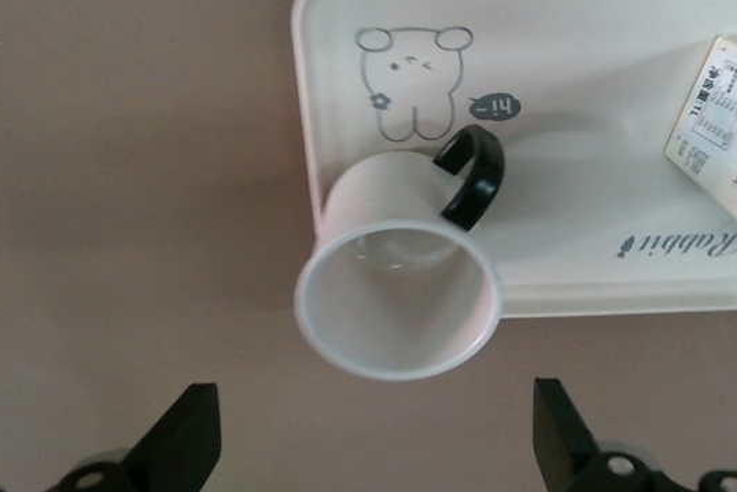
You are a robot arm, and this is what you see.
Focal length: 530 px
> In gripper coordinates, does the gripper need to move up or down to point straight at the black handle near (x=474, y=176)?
Up.
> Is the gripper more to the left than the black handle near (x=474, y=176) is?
Yes.
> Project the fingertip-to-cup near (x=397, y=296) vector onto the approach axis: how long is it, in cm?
About 15.4 cm.
